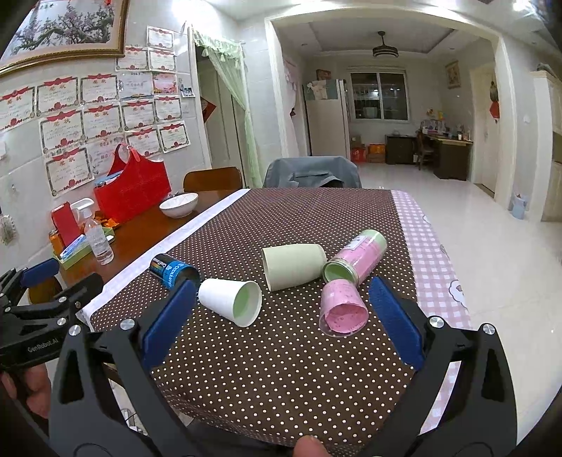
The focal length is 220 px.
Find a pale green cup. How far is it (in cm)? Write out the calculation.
Pixel: (293, 265)
Opposite edges: (291, 244), (299, 285)
Size in pixels = √((299 - 291)² + (285 - 244)²) = 42 px
True size ≈ 7.3 cm
Distance from the camera = focal length · true size / size in pixels = 220 · 7.3 / 42 = 38.2 cm
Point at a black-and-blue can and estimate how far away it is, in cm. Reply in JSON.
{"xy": [174, 272], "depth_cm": 35.6}
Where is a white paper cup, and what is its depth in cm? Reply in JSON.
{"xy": [230, 301], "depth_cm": 28.2}
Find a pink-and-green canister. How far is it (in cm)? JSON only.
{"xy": [355, 255], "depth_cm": 34.0}
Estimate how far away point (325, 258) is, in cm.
36.9
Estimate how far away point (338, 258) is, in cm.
34.1
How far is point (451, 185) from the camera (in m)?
2.727
